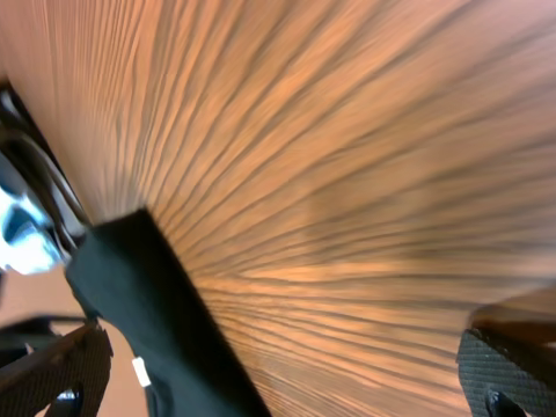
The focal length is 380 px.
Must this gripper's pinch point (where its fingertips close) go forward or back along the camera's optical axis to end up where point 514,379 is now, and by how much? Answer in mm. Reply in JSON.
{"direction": "back", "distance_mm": 22}

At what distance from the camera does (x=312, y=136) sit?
0.356 ft

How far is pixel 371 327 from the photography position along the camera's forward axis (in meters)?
0.127

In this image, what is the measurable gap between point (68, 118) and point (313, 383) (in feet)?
1.079

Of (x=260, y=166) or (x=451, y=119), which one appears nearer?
(x=451, y=119)

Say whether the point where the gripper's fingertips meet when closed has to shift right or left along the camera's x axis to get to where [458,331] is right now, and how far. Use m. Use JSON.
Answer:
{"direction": "right", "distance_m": 0.046}

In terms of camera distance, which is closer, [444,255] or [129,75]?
[444,255]

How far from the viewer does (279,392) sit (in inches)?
9.14

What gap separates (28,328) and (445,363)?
1.515 ft

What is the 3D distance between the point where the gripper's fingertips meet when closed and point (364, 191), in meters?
0.045

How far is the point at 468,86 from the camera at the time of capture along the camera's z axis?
0.227ft

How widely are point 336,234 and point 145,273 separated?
0.657 feet

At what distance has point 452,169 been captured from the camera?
0.079 m

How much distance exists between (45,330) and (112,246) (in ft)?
0.762

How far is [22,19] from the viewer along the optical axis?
0.333 m

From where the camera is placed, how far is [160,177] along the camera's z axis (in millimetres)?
229

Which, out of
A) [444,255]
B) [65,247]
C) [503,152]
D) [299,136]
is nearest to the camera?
[503,152]

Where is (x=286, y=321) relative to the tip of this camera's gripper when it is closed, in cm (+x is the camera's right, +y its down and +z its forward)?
(0.3, 1.9, 8.4)

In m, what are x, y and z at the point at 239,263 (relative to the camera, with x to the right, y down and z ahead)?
(-0.020, 0.028, 0.194)

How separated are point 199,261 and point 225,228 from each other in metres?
0.064

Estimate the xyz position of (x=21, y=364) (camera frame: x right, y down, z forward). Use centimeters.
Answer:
(-4.8, 2.9, 7.1)

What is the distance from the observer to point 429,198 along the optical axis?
87 millimetres

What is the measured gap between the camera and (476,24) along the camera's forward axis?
6.4 centimetres

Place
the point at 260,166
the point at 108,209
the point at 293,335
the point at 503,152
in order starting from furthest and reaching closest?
the point at 108,209 > the point at 293,335 > the point at 260,166 > the point at 503,152

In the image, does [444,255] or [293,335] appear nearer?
[444,255]

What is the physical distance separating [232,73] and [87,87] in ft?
0.628

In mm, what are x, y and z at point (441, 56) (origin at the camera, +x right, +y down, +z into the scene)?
(31, -29, 70)
